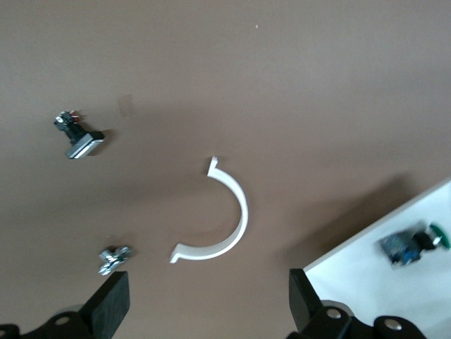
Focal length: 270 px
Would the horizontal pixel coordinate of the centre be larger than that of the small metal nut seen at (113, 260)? yes
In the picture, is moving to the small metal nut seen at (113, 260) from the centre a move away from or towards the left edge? towards
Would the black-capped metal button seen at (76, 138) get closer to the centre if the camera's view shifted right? no
